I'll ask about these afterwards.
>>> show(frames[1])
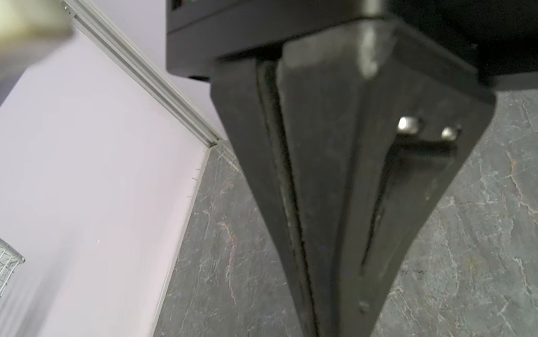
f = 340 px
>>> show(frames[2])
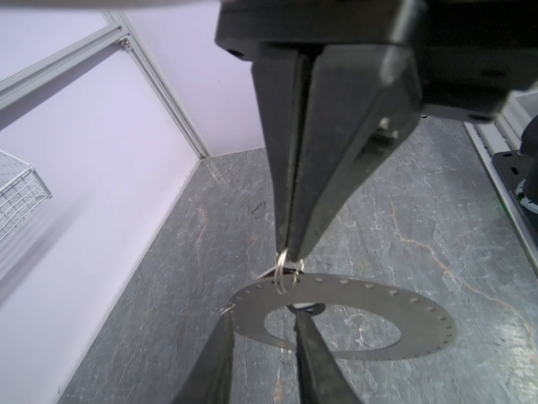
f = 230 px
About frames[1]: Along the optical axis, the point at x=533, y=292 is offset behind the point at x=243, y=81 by 21.9 centimeters.
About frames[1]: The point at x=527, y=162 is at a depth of 37.0 centimeters.
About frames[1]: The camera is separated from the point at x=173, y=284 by 63.8 centimeters.
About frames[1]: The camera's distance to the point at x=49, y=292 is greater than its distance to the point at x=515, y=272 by 21.4 centimeters.
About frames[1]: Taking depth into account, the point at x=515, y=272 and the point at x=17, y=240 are 65.1 centimeters apart.
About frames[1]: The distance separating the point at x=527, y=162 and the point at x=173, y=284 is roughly 57.7 centimeters.
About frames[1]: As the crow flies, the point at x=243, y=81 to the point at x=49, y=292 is 59.8 centimeters.
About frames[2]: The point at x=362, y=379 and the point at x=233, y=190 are 46.2 centimeters apart.
